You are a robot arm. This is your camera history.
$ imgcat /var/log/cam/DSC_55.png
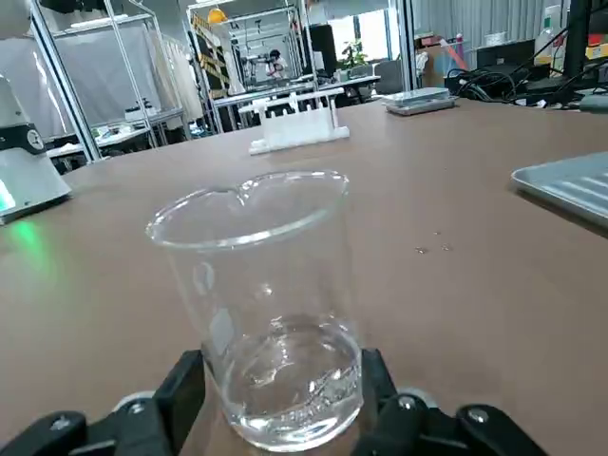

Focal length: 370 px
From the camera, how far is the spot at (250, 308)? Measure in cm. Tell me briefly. Depth: 14.0 cm.
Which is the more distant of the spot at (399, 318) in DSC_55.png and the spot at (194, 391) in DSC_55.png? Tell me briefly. The spot at (399, 318) in DSC_55.png sits farther back.
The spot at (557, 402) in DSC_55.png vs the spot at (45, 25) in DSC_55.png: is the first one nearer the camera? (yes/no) Yes
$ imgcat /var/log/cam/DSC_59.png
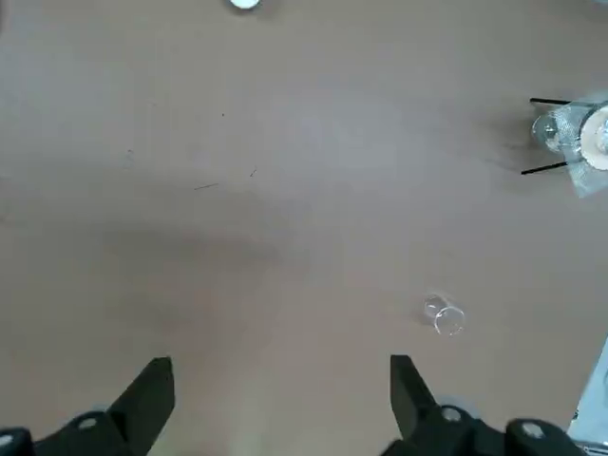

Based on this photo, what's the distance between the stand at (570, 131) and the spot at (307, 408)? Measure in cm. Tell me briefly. 60.1 cm or so.
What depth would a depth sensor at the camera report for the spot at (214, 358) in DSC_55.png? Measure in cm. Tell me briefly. Estimated at 14.6 cm.
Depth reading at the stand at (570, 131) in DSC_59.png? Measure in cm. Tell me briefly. Roughly 48.7 cm from the viewpoint.
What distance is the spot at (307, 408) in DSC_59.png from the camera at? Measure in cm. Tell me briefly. It's 66.5 cm away.
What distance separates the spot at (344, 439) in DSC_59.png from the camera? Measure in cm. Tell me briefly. About 68.0 cm.
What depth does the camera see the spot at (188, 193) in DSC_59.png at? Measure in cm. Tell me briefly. I'd estimate 58.8 cm.
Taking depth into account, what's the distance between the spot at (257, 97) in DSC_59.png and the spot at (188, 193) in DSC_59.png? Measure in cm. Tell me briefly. Close to 18.6 cm.
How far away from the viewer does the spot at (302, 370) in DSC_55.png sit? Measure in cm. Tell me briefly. I'd estimate 14.7 cm.
